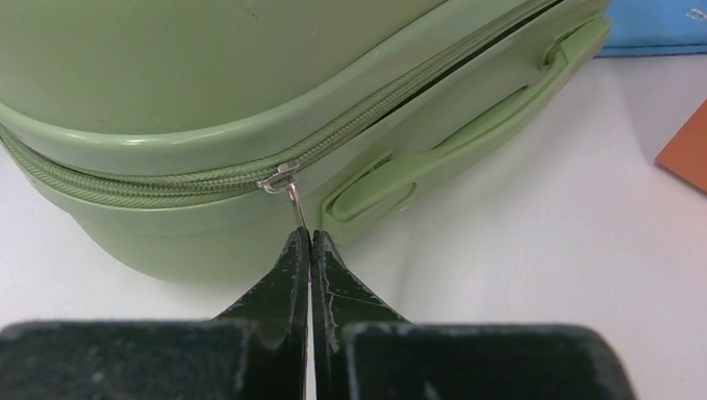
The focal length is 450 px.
point <270, 213> observed depth:
16.9 cm
farther-by point <700, 53> vs point <690, 303>:
13.0 cm
point <350, 27> depth:
13.9 cm
closest between point <398, 369> and point <644, 21>:
point <398, 369>
